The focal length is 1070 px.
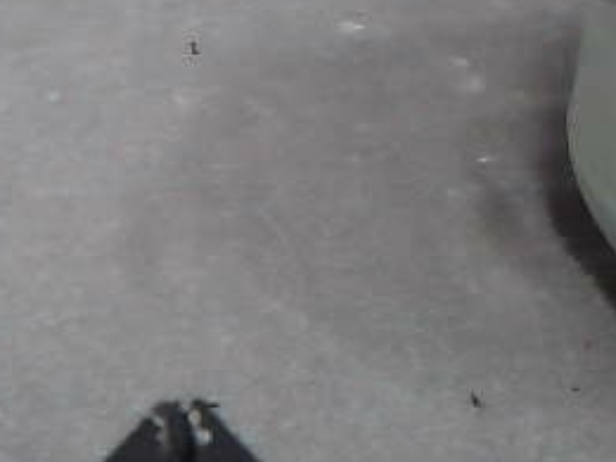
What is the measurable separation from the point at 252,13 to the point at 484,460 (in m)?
0.316

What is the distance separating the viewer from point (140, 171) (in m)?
0.419

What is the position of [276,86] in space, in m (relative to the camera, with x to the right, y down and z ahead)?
(-0.014, -0.064, 0.478)

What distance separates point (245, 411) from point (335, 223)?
100mm

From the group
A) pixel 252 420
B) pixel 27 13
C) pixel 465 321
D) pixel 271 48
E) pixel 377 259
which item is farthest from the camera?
pixel 27 13

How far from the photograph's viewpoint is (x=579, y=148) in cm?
34.8

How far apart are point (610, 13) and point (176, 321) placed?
0.514 ft

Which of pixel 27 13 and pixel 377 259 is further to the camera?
pixel 27 13

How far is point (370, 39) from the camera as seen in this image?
20.28 inches

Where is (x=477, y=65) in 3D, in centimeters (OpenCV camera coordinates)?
(7.4, -7.3, 48.6)

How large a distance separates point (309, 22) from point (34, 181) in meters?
0.182

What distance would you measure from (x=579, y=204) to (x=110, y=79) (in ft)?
0.710

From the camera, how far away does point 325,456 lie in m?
0.293

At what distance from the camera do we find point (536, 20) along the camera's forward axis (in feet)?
1.724

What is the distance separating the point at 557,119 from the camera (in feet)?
1.464

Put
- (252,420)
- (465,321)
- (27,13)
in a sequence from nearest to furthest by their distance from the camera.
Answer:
1. (252,420)
2. (465,321)
3. (27,13)

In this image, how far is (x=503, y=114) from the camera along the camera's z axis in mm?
448

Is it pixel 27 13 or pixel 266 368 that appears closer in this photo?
pixel 266 368

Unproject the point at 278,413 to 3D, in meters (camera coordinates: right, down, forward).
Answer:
(-0.008, 0.052, 0.306)

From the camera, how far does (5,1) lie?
1.888 feet

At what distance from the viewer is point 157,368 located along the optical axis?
32.2cm

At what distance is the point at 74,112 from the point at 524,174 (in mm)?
191
